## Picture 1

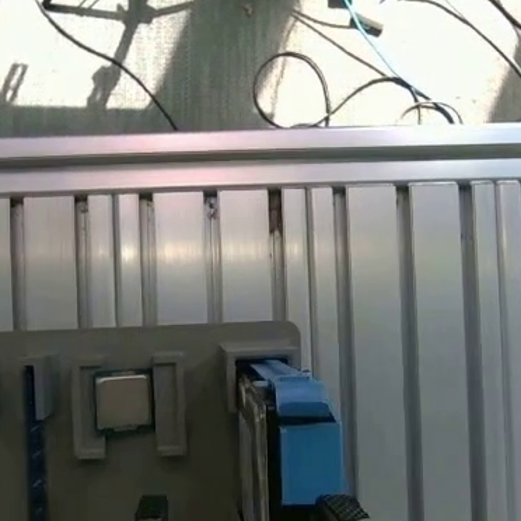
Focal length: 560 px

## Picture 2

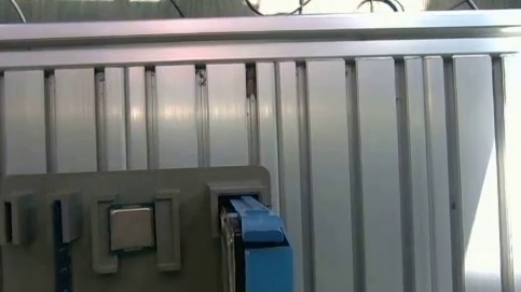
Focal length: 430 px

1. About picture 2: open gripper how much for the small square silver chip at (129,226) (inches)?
It measures about 1.2 inches.
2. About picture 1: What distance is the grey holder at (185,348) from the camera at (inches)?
13.1 inches.
